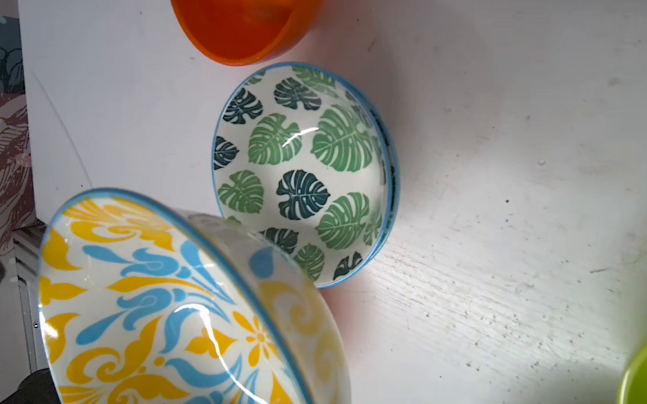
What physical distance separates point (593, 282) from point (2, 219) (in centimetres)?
68.3

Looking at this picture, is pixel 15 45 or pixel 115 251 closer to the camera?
pixel 115 251

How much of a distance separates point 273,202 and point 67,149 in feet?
1.082

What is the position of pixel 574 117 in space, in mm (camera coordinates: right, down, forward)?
(134, -41, 211)

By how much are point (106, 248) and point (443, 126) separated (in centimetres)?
19.6

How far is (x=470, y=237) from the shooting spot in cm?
24.7

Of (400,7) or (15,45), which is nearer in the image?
(400,7)

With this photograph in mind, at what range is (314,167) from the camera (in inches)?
9.71

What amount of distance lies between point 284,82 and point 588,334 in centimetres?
22.4

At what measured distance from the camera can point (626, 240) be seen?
0.207 metres

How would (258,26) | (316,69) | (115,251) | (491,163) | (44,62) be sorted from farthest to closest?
(44,62)
(258,26)
(491,163)
(316,69)
(115,251)

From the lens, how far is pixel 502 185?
23.2 centimetres

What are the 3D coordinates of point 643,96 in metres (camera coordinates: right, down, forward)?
(0.158, -0.048, 0.196)

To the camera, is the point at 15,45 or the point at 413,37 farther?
the point at 15,45

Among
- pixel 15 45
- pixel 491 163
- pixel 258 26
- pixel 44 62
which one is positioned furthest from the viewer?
pixel 15 45

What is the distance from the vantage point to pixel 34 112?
471 mm

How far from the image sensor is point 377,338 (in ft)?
0.960

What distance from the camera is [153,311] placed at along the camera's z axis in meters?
0.142

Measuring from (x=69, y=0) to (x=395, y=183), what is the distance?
380mm

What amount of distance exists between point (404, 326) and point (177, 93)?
26.3 cm

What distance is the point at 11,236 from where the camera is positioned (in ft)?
1.836

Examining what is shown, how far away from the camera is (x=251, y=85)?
22.7 centimetres

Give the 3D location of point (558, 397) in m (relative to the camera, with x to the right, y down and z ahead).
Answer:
(0.150, 0.117, 0.235)
